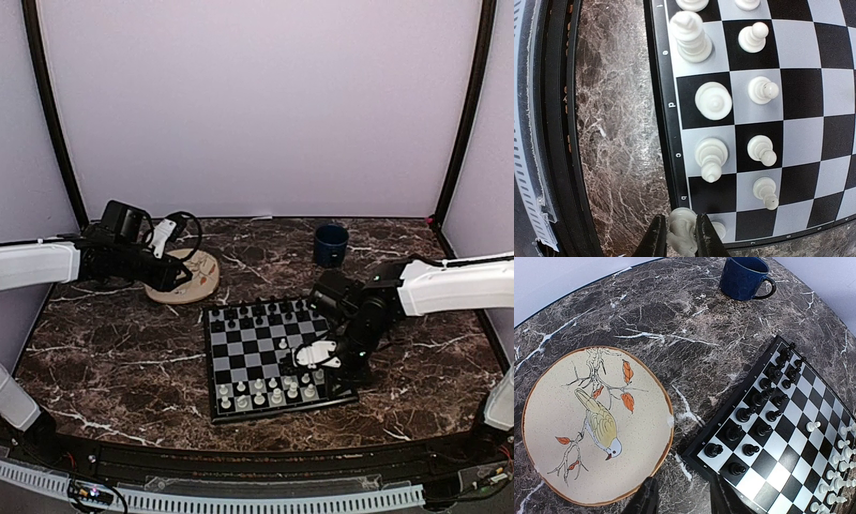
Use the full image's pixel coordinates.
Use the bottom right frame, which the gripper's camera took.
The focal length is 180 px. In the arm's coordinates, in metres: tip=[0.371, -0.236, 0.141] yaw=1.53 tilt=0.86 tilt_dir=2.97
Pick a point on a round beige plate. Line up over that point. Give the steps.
Round beige plate: at (546, 418)
Spot straight below the gripper: (667, 474)
Gap right in the picture ≈ -0.165 m
Gap up in the picture ≈ 0.056 m
Picture right, in the arm's axes = (cos(yaw), sin(yaw)) = (cos(1.53), sin(1.53)) = (0.041, 0.999)
Picture up, in the arm's axes = (-sin(yaw), cos(yaw)) = (-0.999, 0.041)
Move = gap right × picture right + gap up × picture up = -0.165 × (0.041, 0.999) + 0.056 × (-0.999, 0.041) = (-0.063, -0.163) m
Goal = tip + move = (0.371, -0.236) + (-0.063, -0.163) = (0.308, -0.399) m
Length of the move = √((-0.063)² + (-0.163)²) = 0.175 m
Lined up already (within 0.02 m)? 0.175 ≥ 0.02, so no
